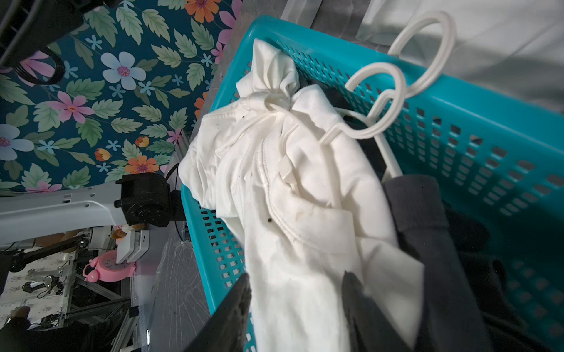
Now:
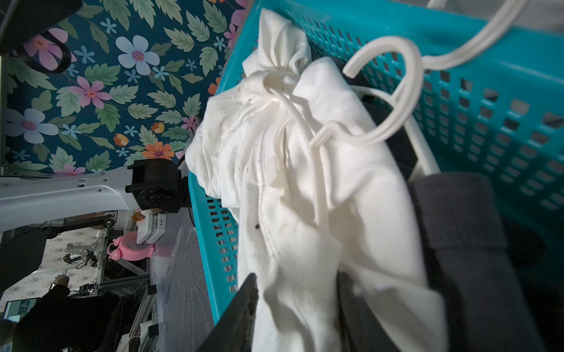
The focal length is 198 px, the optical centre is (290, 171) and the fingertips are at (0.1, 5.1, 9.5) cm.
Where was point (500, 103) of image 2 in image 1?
[443, 126]
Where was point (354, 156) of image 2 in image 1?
[344, 165]
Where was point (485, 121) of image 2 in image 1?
[437, 138]
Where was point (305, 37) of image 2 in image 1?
[293, 63]
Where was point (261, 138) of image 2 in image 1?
[261, 146]
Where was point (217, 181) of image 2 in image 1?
[212, 193]
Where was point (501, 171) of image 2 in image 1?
[454, 176]
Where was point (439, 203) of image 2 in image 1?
[401, 197]
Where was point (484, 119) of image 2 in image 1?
[436, 136]
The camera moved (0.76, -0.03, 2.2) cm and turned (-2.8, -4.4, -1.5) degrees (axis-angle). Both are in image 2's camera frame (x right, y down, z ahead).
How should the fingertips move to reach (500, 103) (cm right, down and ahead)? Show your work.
In image 1: (443, 126)
Lens distortion: small
Corrected for the turn = (443, 126) rotated by (2.8, 4.4, 1.5) degrees = (472, 117)
Shift in x = 472 - 500 = -28 px
Pixels from centre = 472 - 290 = 182 px
Depth = (focal length × move right - pixels from centre × move ahead) / shift = (198 × 0.76 - 182 × 2.2) / (-28) = (150.48 - 400.4) / (-28) = -249.92 / (-28) = 8.9 cm
Right of the camera ≈ 9.4 cm
Down from the camera ≈ -2.9 cm
From the fingertips = (right, down, depth) - fingertips = (9.4, -2.9, 8.9) - (0.1, 5.1, 9.5) = (9.3, -8.0, -0.6) cm
Would the fingertips close on that exact spot? no
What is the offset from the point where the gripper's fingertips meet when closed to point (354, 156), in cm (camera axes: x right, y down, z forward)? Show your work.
In image 1: (344, 165)
Lens distortion: small
Corrected for the turn = (344, 165) rotated by (2.8, 4.4, 1.5) degrees = (361, 157)
Shift in x = 361 - 354 = 7 px, too small to triangulate
Estimated depth ≈ 10.1 cm
Right of the camera = (x - centre x) × depth / focal length = (354 - 290) × 10.1 / 198 = 3.3 cm
Down from the camera = (y - centre y) × depth / focal length = (156 - 171) × 10.1 / 198 = -0.8 cm
From the fingertips = (right, down, depth) - fingertips = (3.3, -0.8, 10.1) - (0.1, 5.1, 9.5) = (3.2, -5.9, 0.6) cm
Would the fingertips close on that exact spot? no
